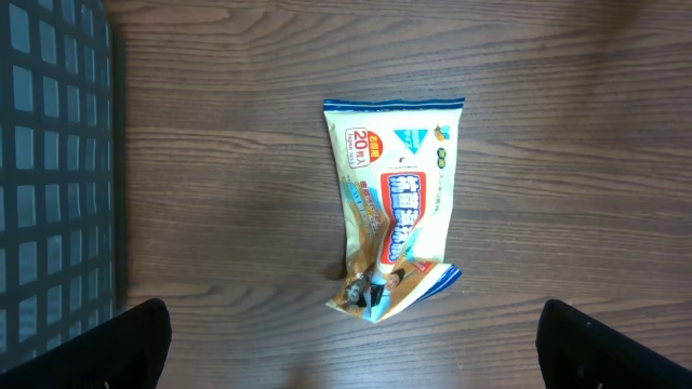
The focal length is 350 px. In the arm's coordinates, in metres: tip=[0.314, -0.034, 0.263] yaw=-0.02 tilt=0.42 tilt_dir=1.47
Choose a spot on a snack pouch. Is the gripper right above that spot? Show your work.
Snack pouch: pixel (393, 135)
Going straight down, the gripper lands at: (336, 218)
Gap right in the image ≈ 0.052 m
Gap up in the image ≈ 0.082 m
Image right, in the arm's axes = (cos(yaw), sin(yaw)) = (cos(-0.02), sin(-0.02)) = (1.000, -0.020)
Image up, in the arm's axes = (-sin(yaw), cos(yaw)) = (0.020, 1.000)
Move = gap right × image right + gap up × image up = 0.052 × (1.000, -0.020) + 0.082 × (0.020, 1.000) = (0.054, 0.081) m
Target = tip + move = (0.314, -0.034) + (0.054, 0.081) = (0.368, 0.047) m
Length of the move = √(0.054² + 0.081²) = 0.097 m
Lined up (within 0.02 m)? 0.097 ≥ 0.02, so no
